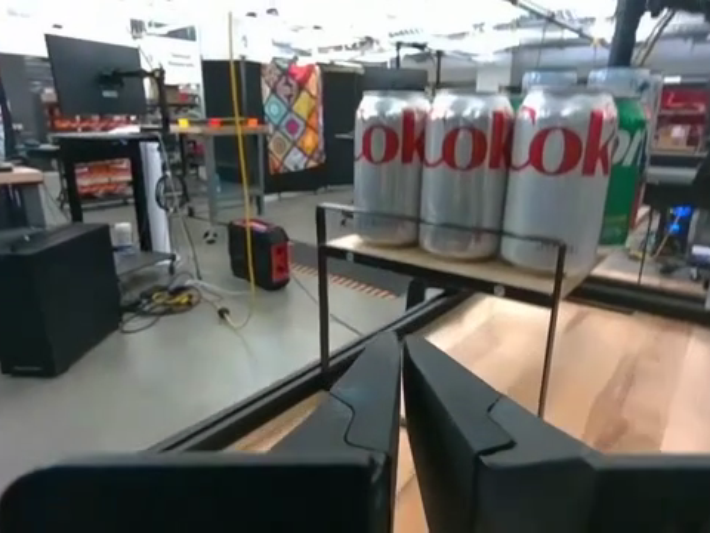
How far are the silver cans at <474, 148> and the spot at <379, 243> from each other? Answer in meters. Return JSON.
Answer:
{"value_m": 0.113}
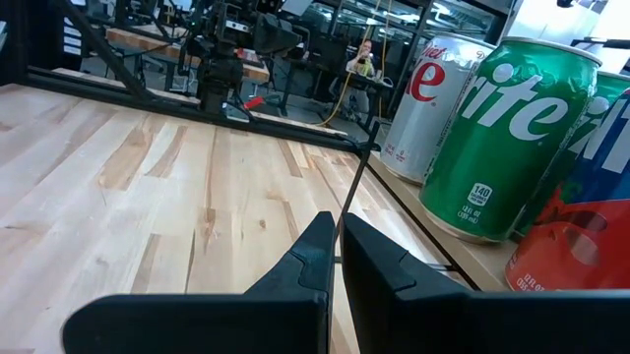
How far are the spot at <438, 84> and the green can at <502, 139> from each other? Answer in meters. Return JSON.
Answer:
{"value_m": 0.080}
